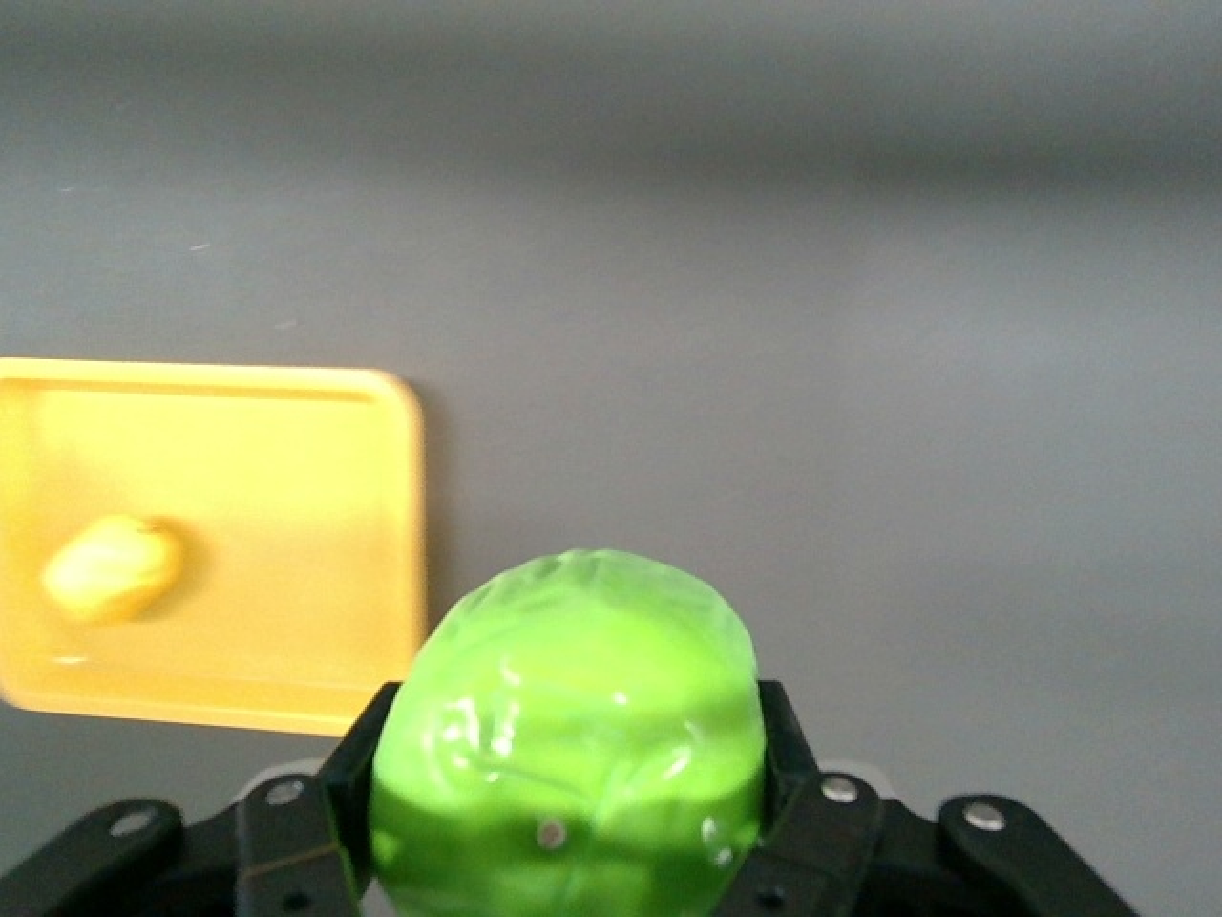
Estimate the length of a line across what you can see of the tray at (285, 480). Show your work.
Physical size ≈ 26.5 cm
Opposite edges: (205, 724), (217, 365)
Size in pixels = sqrt((217 - 205)^2 + (724 - 365)^2) = 359 px
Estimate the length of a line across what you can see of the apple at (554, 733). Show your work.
Physical size ≈ 6.6 cm
Opposite edges: (382, 733), (764, 733)
Size in pixels = 764 - 382 = 382 px
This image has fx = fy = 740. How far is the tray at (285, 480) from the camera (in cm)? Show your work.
Distance = focal length * physical size / size in pixels = 740 * 26.5 / 359 = 54.6 cm
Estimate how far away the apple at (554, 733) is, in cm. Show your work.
Distance = focal length * physical size / size in pixels = 740 * 6.6 / 382 = 12.8 cm
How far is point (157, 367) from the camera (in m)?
0.503
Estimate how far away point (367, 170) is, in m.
0.496
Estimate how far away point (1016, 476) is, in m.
0.491
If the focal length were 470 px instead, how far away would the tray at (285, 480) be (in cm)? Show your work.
Distance = focal length * physical size / size in pixels = 470 * 26.5 / 359 = 34.7 cm
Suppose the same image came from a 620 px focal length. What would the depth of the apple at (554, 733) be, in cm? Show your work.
Distance = focal length * physical size / size in pixels = 620 * 6.6 / 382 = 10.7 cm
